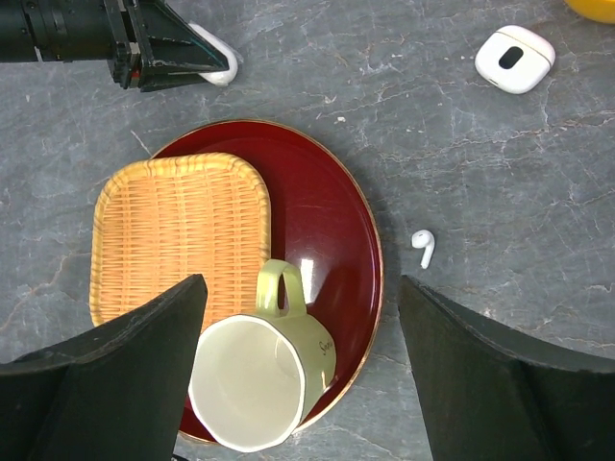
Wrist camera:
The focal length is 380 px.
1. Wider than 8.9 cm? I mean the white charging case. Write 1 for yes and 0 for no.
0
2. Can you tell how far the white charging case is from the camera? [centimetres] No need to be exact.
29 cm
